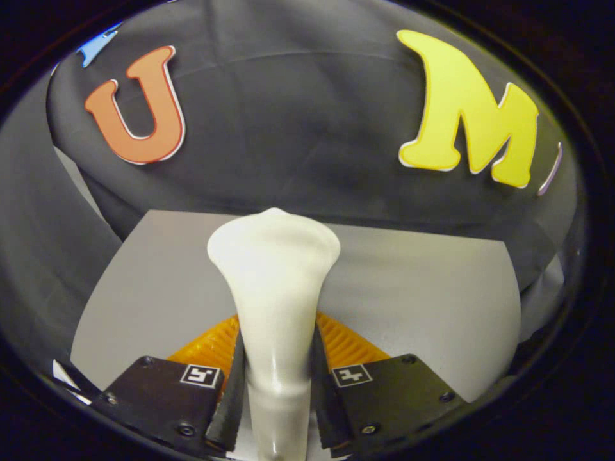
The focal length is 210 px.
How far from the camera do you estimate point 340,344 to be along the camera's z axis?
9.3 centimetres

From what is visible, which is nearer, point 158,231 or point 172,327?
point 172,327

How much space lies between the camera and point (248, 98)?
0.836 feet

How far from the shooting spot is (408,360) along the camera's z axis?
6.4 cm

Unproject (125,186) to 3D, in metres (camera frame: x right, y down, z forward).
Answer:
(-0.479, -0.147, 0.394)

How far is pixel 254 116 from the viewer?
279 mm

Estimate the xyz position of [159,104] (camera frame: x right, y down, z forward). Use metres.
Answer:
(-0.259, -0.278, 0.243)

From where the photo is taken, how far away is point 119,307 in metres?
0.151

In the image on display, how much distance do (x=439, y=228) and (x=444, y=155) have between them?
0.200 meters

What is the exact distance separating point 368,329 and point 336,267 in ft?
0.252

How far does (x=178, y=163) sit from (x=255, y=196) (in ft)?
0.611

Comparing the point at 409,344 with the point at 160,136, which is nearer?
the point at 409,344

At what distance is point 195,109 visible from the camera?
0.870 feet

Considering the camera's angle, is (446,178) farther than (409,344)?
Yes

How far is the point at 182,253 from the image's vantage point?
0.212 meters

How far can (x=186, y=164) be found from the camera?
14.01 inches

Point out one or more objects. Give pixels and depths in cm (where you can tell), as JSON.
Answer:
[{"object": "steamer", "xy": [273, 288]}, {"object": "booth", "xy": [282, 128], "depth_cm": 29.4}, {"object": "pale grey tabletop", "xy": [410, 294], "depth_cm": 18.0}]

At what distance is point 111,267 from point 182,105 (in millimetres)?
326
